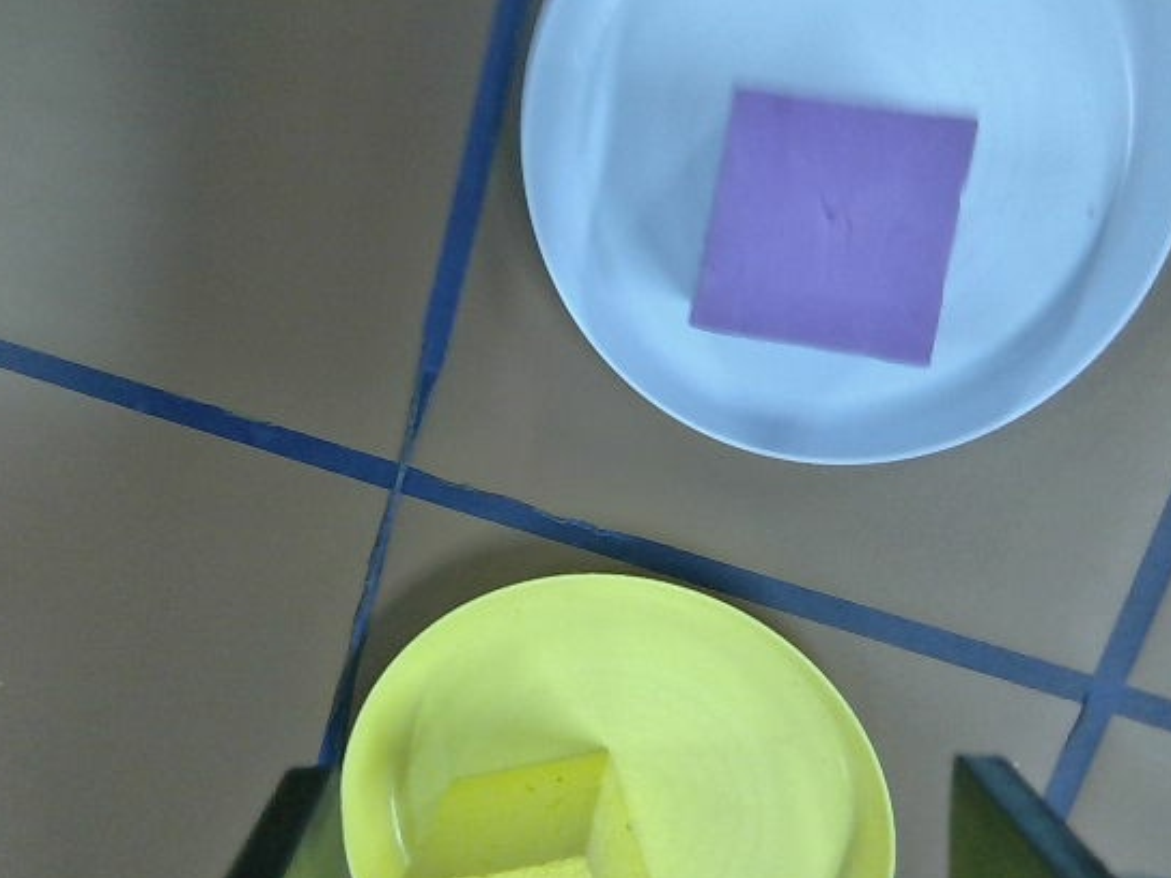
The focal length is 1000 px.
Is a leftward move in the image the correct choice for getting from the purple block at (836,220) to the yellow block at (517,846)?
yes
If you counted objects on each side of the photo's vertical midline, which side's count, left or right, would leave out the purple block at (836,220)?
left
